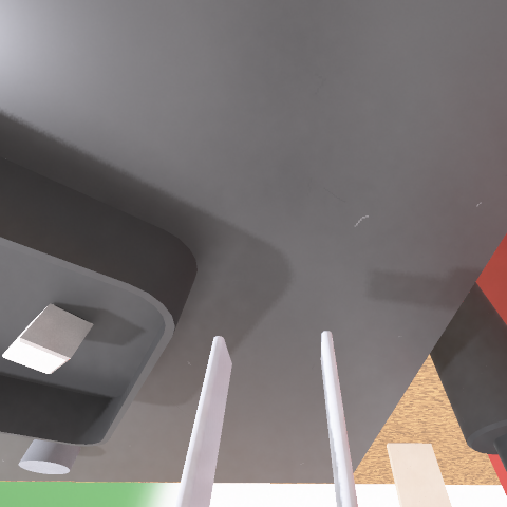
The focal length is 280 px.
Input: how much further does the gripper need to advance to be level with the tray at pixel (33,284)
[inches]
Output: 1.9 in
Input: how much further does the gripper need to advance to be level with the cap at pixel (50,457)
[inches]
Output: 1.5 in
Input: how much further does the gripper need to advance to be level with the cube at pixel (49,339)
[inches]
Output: 1.2 in
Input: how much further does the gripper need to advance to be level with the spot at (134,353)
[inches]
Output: 1.9 in
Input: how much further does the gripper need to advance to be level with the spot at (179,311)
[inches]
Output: 0.8 in
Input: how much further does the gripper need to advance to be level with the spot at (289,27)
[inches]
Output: 1.9 in
